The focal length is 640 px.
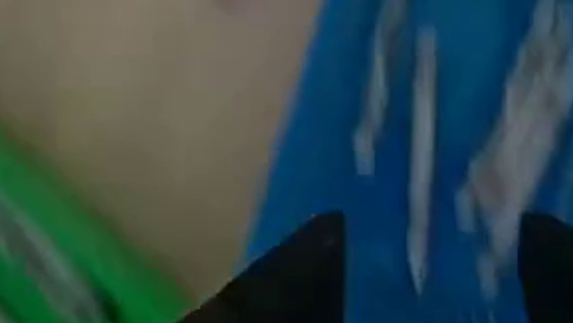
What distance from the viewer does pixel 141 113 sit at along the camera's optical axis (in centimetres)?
26.5

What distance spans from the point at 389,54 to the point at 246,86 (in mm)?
58

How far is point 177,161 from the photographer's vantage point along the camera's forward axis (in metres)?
0.264

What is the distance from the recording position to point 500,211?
23.8cm

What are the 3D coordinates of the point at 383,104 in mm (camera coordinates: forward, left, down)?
(248, -38, -23)

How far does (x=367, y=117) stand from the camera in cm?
24.8

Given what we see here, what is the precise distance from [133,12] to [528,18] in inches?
6.11

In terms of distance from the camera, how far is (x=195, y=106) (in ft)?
0.859

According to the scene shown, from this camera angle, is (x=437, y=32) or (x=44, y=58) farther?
(x=44, y=58)

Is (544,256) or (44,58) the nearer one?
(544,256)

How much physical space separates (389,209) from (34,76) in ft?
0.494

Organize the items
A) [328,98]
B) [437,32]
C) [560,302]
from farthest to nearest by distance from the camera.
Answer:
[437,32]
[328,98]
[560,302]

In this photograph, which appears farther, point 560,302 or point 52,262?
point 52,262

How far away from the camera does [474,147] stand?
245mm

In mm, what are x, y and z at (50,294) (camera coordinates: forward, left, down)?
(268, 90, 51)

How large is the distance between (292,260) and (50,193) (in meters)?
0.200

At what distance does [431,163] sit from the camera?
246 mm

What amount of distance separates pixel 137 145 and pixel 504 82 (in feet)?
0.482

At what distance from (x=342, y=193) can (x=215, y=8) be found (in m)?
0.088

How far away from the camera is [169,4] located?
260mm

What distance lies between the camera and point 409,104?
0.247m

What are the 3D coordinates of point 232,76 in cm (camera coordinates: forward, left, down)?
(25.9, 2.0, -3.4)

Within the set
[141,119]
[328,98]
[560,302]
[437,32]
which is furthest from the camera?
[141,119]
